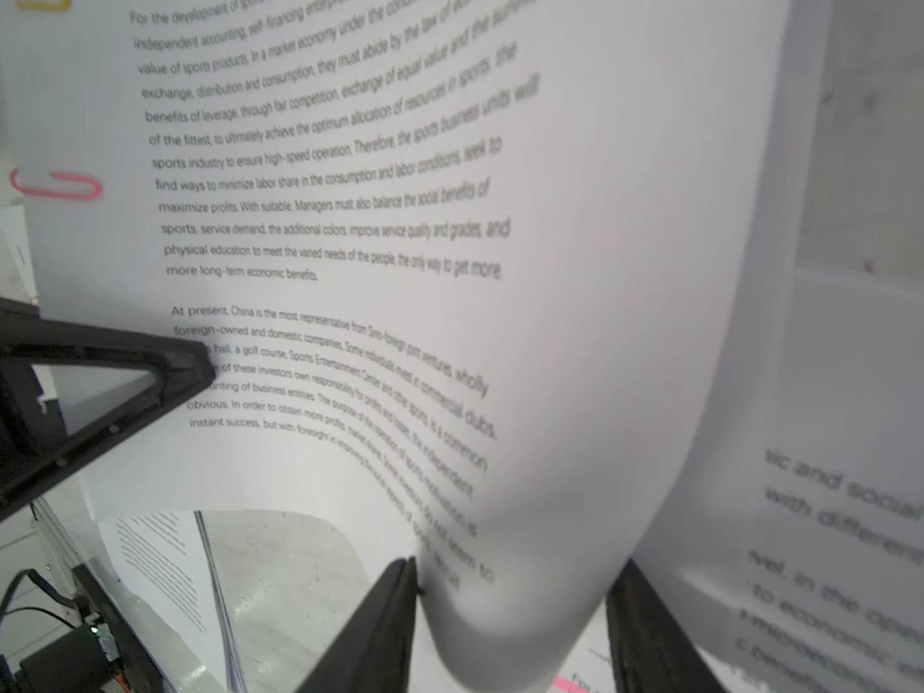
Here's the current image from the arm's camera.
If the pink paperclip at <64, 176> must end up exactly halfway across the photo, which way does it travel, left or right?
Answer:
right
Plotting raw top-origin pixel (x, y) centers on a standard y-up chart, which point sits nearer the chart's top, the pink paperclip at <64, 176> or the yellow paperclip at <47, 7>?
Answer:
the pink paperclip
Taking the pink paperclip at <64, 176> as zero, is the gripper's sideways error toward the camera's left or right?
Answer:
right
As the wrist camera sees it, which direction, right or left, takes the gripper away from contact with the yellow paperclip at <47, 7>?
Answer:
right
